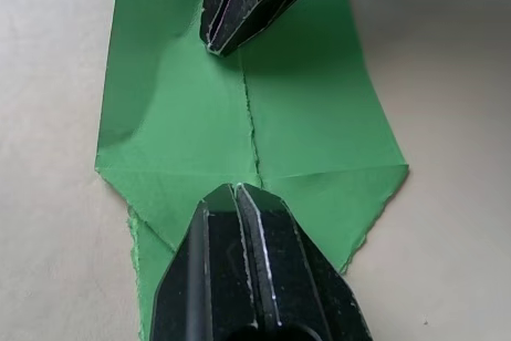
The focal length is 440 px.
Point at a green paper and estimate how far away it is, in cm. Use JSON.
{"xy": [281, 116], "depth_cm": 11.6}
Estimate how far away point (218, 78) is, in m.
0.120
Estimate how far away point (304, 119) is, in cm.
11.7
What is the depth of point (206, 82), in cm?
11.9
